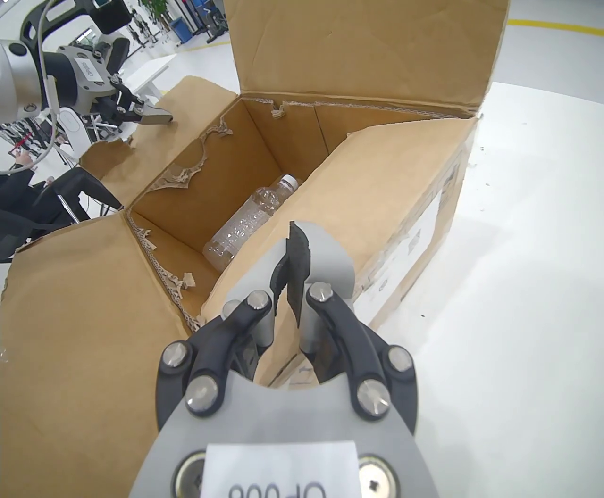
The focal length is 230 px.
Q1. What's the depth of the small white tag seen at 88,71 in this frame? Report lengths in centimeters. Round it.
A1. About 24 centimeters

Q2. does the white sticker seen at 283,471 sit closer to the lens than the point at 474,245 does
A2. Yes

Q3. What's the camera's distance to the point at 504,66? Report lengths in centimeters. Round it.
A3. About 115 centimeters

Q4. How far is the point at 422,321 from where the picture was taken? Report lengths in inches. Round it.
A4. About 9 inches

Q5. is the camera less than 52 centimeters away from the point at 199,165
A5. Yes

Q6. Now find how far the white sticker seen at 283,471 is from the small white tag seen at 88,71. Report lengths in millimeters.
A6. About 394 millimeters

